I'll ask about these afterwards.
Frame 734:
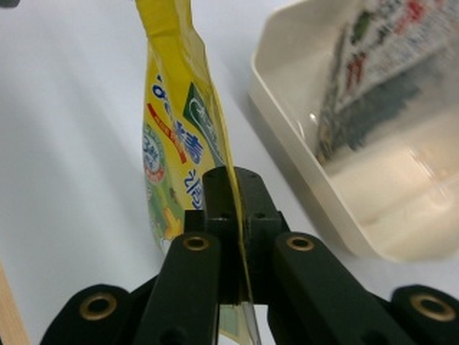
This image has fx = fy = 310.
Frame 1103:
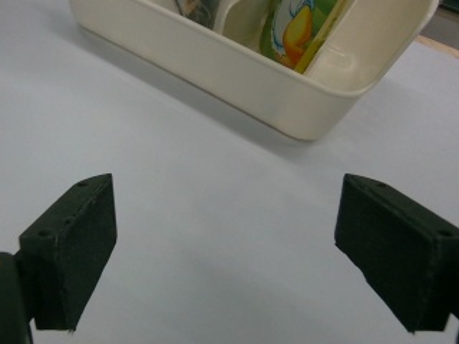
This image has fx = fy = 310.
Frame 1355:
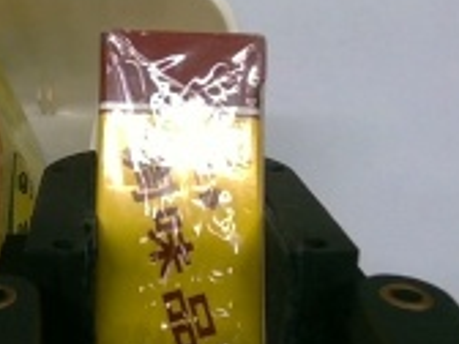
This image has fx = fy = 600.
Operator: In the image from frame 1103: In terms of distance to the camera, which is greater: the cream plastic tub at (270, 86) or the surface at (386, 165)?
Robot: the surface at (386, 165)
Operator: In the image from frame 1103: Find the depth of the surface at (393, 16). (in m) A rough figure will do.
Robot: 0.24 meters
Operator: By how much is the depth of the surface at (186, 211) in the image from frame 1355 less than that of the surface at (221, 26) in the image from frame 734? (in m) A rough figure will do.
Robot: 0.28 meters
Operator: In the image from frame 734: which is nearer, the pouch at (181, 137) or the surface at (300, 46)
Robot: the pouch at (181, 137)
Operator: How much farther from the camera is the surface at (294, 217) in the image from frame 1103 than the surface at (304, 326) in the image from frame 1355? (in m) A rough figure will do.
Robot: 0.10 meters
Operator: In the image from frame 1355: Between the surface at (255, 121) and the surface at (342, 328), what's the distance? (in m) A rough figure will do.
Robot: 0.03 meters
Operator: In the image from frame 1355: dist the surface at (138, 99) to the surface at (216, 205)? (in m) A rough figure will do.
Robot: 0.02 meters
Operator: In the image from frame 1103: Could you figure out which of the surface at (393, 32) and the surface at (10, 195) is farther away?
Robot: the surface at (393, 32)
